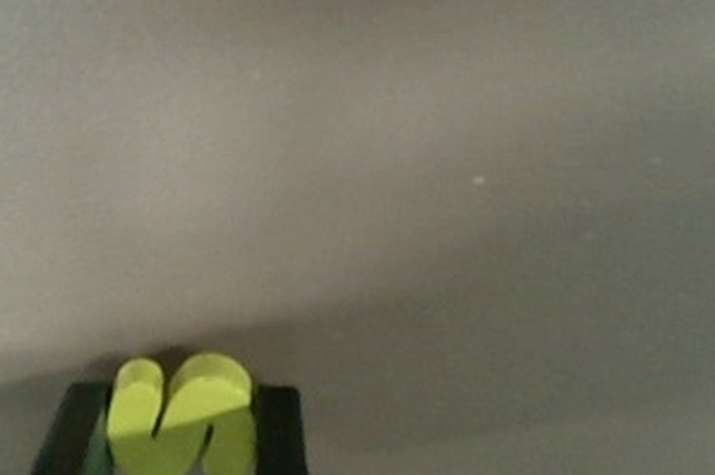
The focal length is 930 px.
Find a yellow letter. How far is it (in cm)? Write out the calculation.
Pixel: (159, 442)
Opposite edges: (109, 418), (253, 418)
Apparent size = 253 − 109 = 144 px
True size ≈ 2.3 cm
Depth = focal length × true size ÷ apparent size = 930 × 2.3 ÷ 144 = 14.9 cm
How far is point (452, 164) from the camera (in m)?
0.16
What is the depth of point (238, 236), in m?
0.16
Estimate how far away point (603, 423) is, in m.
0.17
